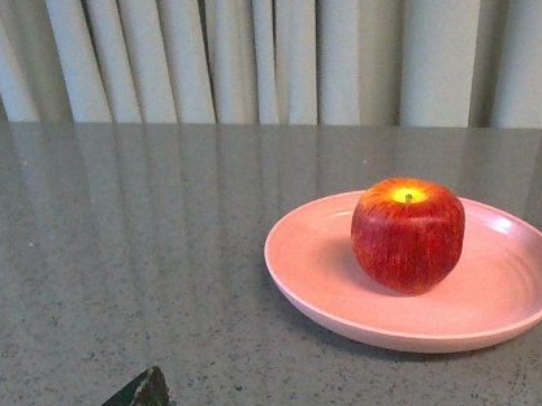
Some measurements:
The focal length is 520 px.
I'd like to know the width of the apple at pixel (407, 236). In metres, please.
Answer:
0.067 metres
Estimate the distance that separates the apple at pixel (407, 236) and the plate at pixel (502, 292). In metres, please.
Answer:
0.087 metres
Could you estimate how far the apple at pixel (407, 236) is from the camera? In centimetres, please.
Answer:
30.0 centimetres
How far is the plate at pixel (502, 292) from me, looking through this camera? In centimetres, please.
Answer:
34.0 centimetres
